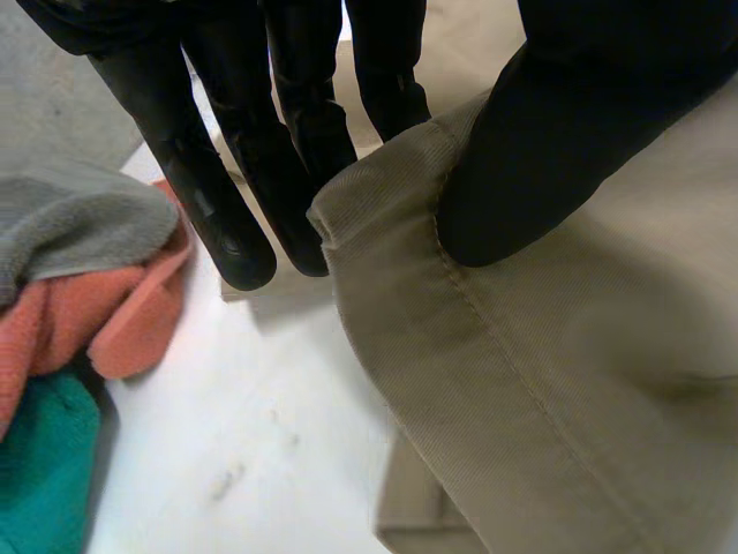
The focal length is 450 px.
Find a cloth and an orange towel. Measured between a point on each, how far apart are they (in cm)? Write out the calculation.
Cloth: pixel (75, 218), depth ≈ 31.6 cm
Orange towel: pixel (117, 312), depth ≈ 32.3 cm
Gap across the image ≈ 7.1 cm
Depth gap = 32.3 - 31.6 = 0.7 cm
Distance = √(gap across the image² + depth gap²) = √(7.1² + 0.7²) = 7.1 cm
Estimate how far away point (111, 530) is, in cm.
27.8
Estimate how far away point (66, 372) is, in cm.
32.2
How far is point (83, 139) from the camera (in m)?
0.624
